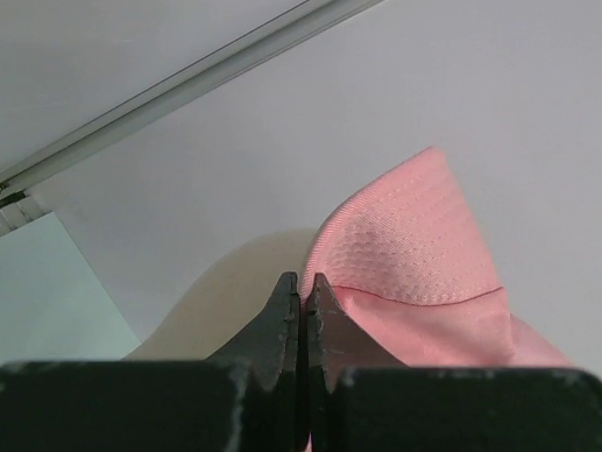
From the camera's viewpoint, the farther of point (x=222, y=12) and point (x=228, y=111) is point (x=228, y=111).
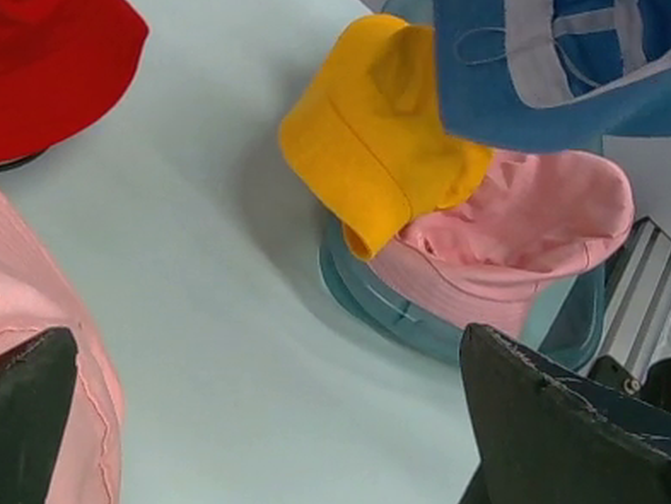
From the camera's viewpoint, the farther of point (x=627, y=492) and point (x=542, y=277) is point (x=542, y=277).
